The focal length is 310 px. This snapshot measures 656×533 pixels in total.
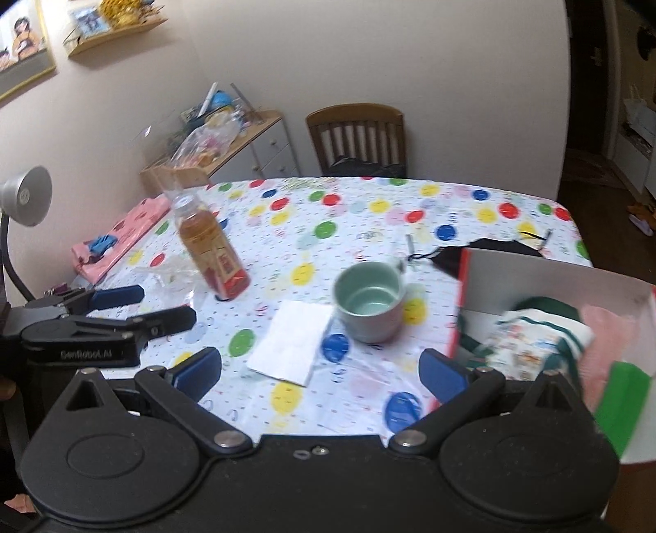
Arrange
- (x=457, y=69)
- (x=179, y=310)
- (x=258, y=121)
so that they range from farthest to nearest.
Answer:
(x=258, y=121) > (x=457, y=69) > (x=179, y=310)

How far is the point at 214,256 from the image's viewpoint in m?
0.433

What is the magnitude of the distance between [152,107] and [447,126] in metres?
1.189

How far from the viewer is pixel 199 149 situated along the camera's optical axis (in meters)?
0.910

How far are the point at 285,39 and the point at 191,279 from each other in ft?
3.526

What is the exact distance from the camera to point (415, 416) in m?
0.295

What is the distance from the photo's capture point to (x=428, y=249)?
18.40 inches

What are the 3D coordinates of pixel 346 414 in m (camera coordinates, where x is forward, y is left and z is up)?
(0.315, -0.027, -0.149)

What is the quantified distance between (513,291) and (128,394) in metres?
0.372

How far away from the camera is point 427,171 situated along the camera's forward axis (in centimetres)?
123.1

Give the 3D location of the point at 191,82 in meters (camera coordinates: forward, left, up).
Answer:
(1.091, 0.598, 0.902)

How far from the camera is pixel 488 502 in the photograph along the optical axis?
0.037 m

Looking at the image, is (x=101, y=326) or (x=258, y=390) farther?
(x=258, y=390)

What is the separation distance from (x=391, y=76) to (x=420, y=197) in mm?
751

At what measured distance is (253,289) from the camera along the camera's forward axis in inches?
19.50

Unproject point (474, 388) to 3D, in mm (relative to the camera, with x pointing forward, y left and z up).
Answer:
(82, -47, -34)

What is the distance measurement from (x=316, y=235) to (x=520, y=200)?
41.5 cm

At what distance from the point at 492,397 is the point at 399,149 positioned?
1185 millimetres

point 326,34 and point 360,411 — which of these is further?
point 326,34

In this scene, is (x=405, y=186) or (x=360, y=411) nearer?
(x=360, y=411)

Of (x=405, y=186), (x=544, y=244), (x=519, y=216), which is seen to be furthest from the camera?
(x=405, y=186)

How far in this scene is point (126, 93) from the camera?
0.808 m

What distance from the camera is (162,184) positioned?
822 mm
